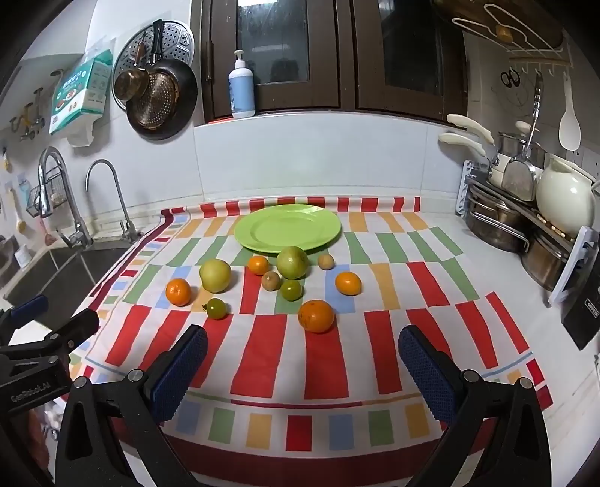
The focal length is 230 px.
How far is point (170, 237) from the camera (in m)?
0.497
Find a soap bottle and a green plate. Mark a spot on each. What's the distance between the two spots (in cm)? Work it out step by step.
Soap bottle: at (240, 78), depth ≈ 40.3 cm
Green plate: at (272, 229), depth ≈ 48.7 cm
Gap across the image ≈ 36.5 cm
Depth gap = 48.7 - 40.3 = 8.4 cm
Total distance = √(gap across the image² + depth gap²) = √(36.5² + 8.4²) = 37.5 cm
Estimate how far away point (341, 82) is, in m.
0.459
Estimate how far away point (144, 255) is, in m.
0.417
